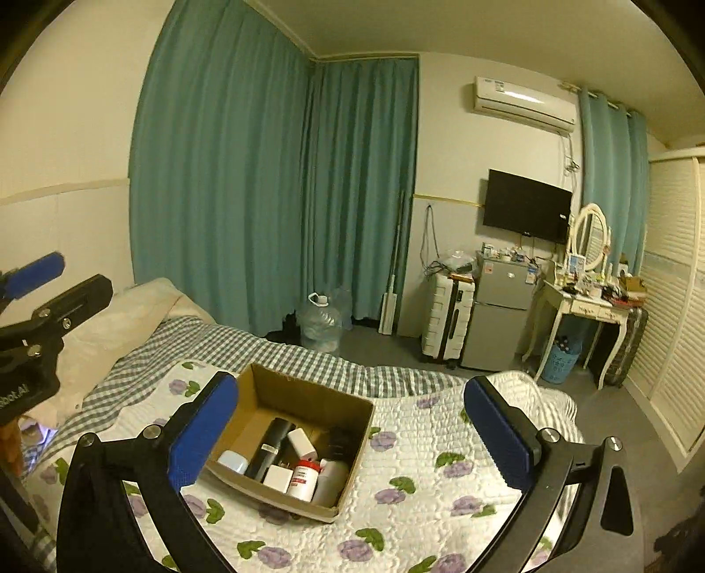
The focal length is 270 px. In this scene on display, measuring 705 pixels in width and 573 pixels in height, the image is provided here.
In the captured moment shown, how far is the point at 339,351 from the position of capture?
2.045 m

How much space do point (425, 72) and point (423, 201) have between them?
3.815 feet

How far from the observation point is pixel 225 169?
1.283m

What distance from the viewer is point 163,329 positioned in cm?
65.3

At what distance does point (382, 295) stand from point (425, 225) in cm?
70.4

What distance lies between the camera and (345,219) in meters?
2.241

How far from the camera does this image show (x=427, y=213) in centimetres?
199.1

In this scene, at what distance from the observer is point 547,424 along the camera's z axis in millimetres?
328

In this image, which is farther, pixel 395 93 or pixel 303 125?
pixel 303 125

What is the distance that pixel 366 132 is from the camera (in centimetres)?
195.7

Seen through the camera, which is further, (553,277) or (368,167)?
(368,167)

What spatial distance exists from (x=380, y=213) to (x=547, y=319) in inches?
63.38

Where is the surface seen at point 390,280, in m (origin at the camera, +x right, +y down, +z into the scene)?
(0.319, -0.125, 2.265)

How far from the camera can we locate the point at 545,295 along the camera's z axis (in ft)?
5.465

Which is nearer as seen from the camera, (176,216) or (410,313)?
(176,216)

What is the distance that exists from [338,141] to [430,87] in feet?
3.030

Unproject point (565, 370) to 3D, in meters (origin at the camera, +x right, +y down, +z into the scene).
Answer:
(1.570, 0.545, 1.488)

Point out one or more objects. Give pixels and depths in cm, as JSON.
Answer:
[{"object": "cream pillow", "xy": [132, 309], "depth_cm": 62.0}, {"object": "white bottle", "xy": [332, 481], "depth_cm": 33.2}, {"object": "pale blue case", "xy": [232, 462], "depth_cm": 34.1}, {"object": "red-capped bottle", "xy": [304, 479], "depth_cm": 32.1}, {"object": "black cylinder", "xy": [270, 445], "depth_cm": 38.5}, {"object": "dressing table", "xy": [582, 309], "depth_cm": 133.8}]
